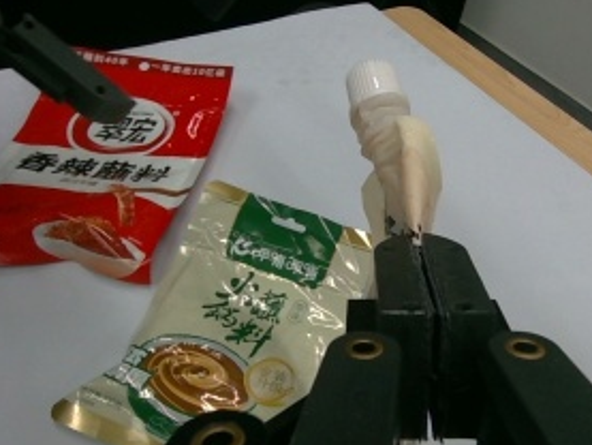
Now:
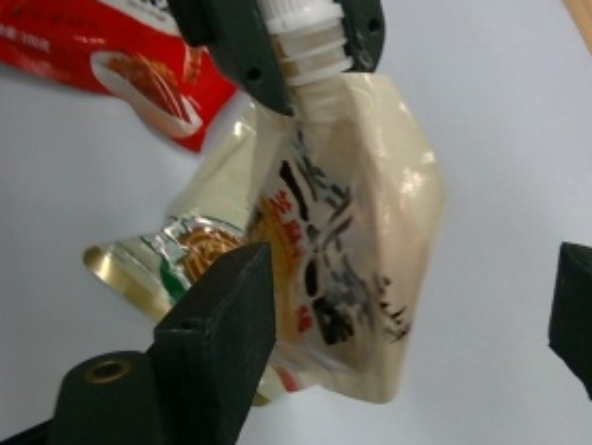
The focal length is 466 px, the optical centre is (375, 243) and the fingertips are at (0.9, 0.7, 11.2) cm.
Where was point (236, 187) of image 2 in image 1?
[189, 301]
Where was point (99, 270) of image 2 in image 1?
[70, 421]
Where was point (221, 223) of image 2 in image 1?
[180, 337]
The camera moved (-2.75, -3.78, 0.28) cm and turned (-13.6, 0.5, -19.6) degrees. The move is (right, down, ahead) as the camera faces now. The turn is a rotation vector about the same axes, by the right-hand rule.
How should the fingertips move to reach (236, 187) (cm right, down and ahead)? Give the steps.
In image 1: (189, 301)
Lens distortion: small
Corrected for the turn = (189, 301) rotated by (13.6, -0.5, 19.6) degrees = (192, 124)
Shift in y = 124 - 187 = -63 px
Pixels from centre = 124 - 243 = -119 px
Depth = (focal length * move down - pixels from centre * move ahead) / shift = (466 * (-3.78) - (-119) * 0.28) / (-63) = (-1761.48 - (-33.32)) / (-63) = -1728.16 / (-63) = 27.4 cm
Right of the camera = (x - centre x) * depth / focal length = (236 - 375) * 27.4 / 466 = -8.2 cm
Down from the camera = (y - centre y) * depth / focal length = (187 - 243) * 27.4 / 466 = -3.3 cm
Offset = (right, down, depth) - fingertips = (-8.2, -3.3, 27.4) - (0.9, 0.7, 11.2) = (-9.1, -4.0, 16.2) cm
If I closed now, would that point be between the fingertips? no
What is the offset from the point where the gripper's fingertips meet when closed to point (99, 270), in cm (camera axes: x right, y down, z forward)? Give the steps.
In image 1: (70, 421)
Lens distortion: small
Corrected for the turn = (70, 421) rotated by (13.6, -0.5, 19.6) degrees = (52, 198)
Shift in y = 198 - 270 = -72 px
Pixels from centre = 198 - 243 = -45 px
Depth = (focal length * move down - pixels from centre * move ahead) / shift = (466 * (-3.78) - (-45) * 0.28) / (-72) = (-1761.48 - (-12.6)) / (-72) = -1748.88 / (-72) = 24.3 cm
Right of the camera = (x - centre x) * depth / focal length = (99 - 375) * 24.3 / 466 = -14.4 cm
Down from the camera = (y - centre y) * depth / focal length = (270 - 243) * 24.3 / 466 = 1.4 cm
Offset = (right, down, depth) - fingertips = (-14.4, 1.4, 24.3) - (0.9, 0.7, 11.2) = (-15.3, 0.7, 13.1) cm
If I closed now, would that point be between the fingertips? no
